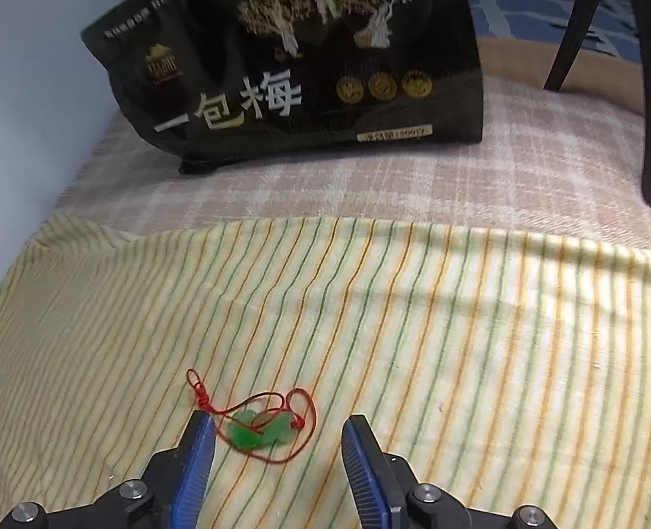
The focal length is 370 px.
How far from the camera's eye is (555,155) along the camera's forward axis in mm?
191

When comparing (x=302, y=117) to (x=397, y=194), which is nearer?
(x=397, y=194)

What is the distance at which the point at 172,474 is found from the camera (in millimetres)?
74

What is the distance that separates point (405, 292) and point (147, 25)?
0.220m

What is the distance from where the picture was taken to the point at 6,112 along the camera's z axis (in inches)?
10.67

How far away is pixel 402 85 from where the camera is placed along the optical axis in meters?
0.189

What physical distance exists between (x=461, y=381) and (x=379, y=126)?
15.2 cm

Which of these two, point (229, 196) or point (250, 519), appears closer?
point (250, 519)

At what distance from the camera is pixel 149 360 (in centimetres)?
17.6

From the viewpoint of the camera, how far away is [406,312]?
0.510ft

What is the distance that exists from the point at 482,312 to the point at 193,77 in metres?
0.215

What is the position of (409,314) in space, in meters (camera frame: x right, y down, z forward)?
(0.036, 0.021, 0.155)

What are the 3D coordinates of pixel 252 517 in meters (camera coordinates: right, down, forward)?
(-0.026, 0.099, 0.119)

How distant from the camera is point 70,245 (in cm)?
27.1

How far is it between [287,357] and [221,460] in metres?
0.054

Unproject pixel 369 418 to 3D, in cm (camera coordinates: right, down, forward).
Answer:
(1.8, 5.9, 13.4)

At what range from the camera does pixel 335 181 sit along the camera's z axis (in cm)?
21.9

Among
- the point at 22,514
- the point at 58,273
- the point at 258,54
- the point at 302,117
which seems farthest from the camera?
the point at 58,273

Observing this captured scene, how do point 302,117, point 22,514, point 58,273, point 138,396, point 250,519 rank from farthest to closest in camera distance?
1. point 58,273
2. point 302,117
3. point 138,396
4. point 250,519
5. point 22,514

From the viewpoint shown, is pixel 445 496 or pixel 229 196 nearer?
pixel 445 496

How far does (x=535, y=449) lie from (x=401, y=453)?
2.08 inches

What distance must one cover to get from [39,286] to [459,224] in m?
0.328

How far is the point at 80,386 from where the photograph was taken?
0.178 metres
